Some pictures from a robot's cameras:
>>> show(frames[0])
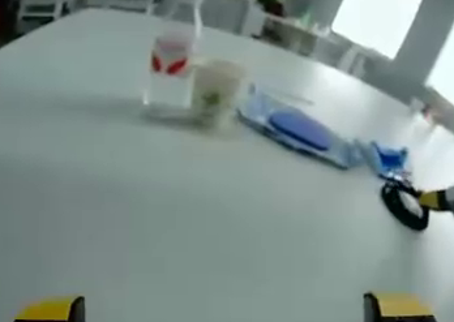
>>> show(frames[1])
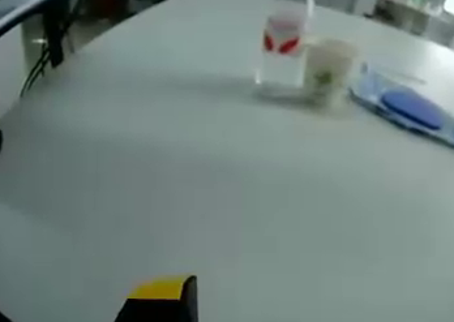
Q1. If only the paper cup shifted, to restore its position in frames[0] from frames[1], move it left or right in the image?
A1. left

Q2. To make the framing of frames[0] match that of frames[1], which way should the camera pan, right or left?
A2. left

